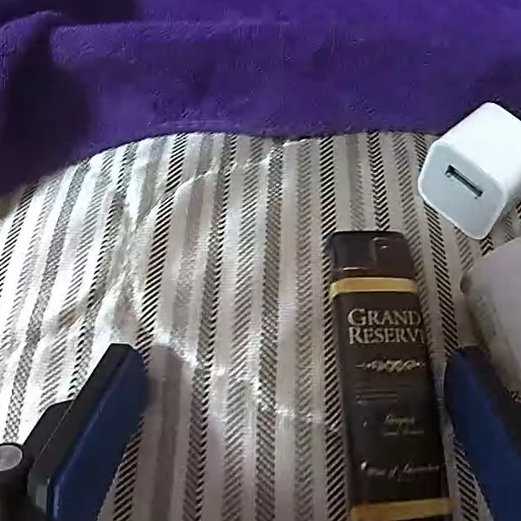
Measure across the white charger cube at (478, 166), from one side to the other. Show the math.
Physical size: about 2.7 cm
Edges: (443, 135), (518, 200)
Size in the image = sqrt((518 - 443)^2 + (200 - 135)^2) = 99 px
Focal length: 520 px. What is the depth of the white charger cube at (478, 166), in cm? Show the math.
Distance = focal length * physical size / size in the image = 520 * 2.7 / 99 = 14.2 cm
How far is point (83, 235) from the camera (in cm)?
14.0
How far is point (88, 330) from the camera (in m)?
0.123
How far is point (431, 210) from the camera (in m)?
0.152
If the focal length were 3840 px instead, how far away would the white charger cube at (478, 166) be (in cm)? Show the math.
Distance = focal length * physical size / size in the image = 3840 * 2.7 / 99 = 104.7 cm
